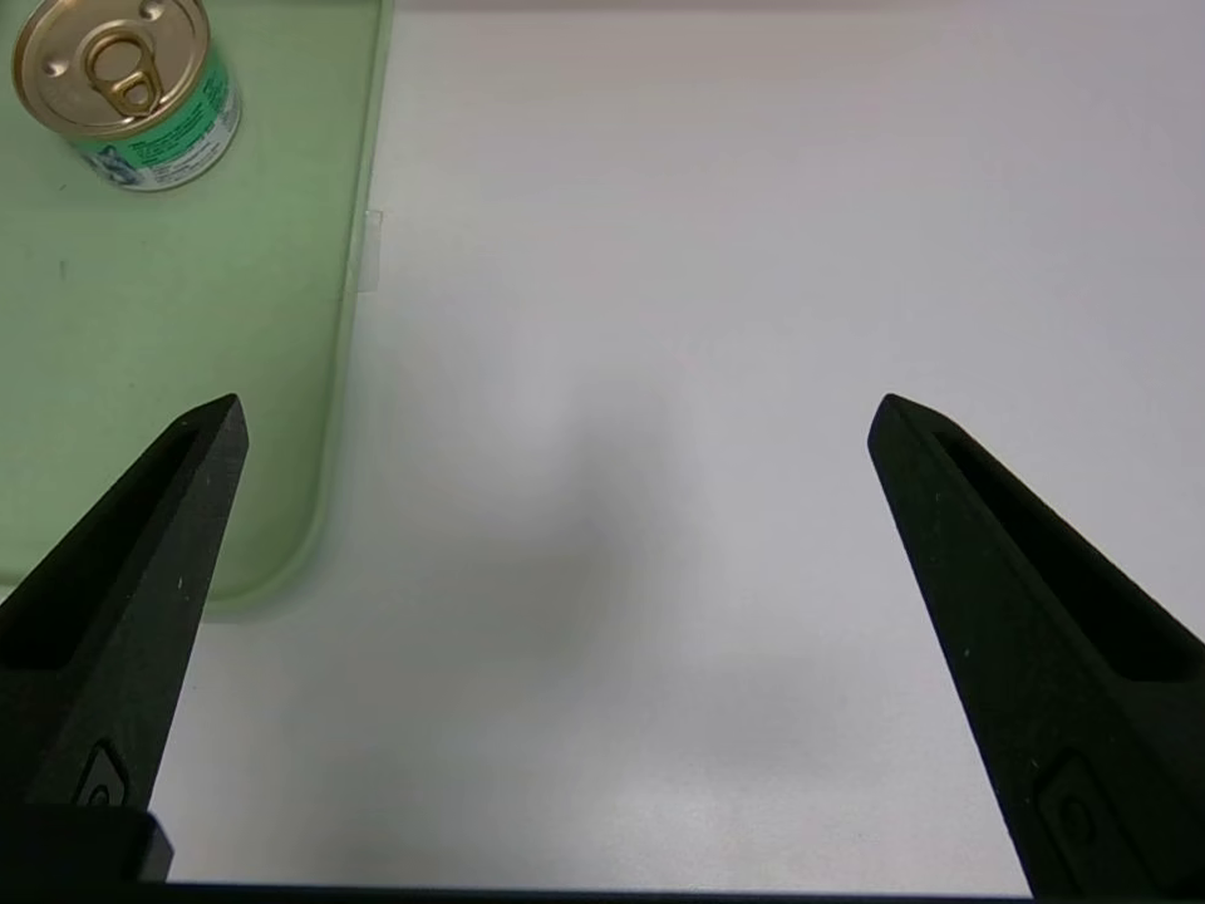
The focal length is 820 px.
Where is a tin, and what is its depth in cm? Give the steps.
Position in the image: (123, 83)
Opposite edges: (19, 95), (237, 95)
Span in the image = 237 - 19 = 218 px
Real span ≈ 6.9 cm
Depth = focal length × real span / span in the image = 820 × 6.9 / 218 = 26.0 cm
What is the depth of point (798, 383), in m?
0.264
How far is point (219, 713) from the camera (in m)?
0.242
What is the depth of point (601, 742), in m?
0.234
